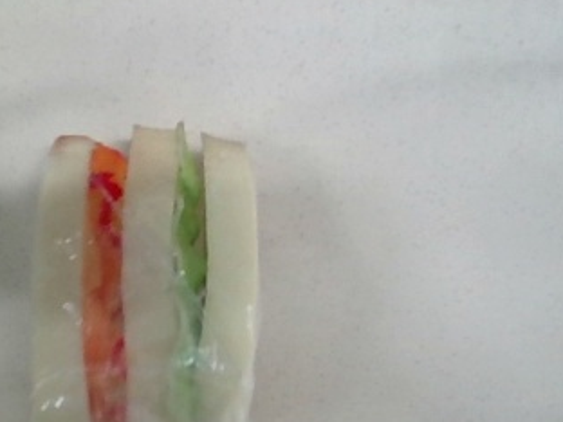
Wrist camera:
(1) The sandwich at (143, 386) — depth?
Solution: Around 12.4 cm
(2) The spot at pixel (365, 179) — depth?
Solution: Around 19.8 cm
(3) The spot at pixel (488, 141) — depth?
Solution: Around 19.8 cm
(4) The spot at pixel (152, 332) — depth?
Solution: Around 12.8 cm
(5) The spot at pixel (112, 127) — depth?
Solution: Around 19.1 cm
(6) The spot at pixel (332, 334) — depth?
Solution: Around 20.4 cm
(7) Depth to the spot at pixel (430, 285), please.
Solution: Around 20.4 cm
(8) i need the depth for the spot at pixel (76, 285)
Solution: Around 13.1 cm
